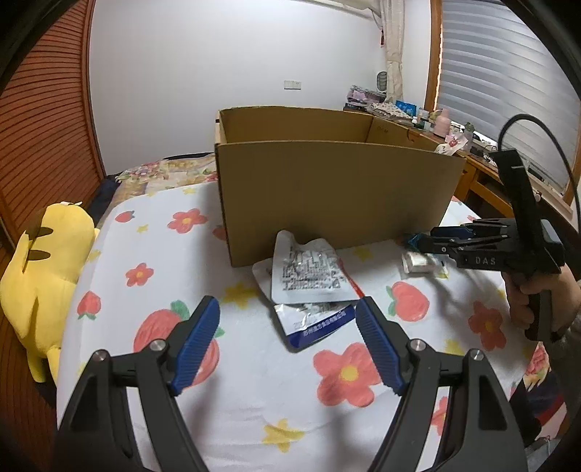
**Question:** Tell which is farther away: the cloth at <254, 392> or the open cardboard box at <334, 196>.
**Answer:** The open cardboard box.

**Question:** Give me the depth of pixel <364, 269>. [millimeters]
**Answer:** About 225 millimeters.

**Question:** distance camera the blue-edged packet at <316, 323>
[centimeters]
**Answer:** About 16.6 centimeters.

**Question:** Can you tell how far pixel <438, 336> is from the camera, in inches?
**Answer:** About 6.3 inches.

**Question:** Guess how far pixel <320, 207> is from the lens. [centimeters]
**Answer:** About 19.6 centimeters.

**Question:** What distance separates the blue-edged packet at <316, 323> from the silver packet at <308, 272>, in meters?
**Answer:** About 0.042 meters.

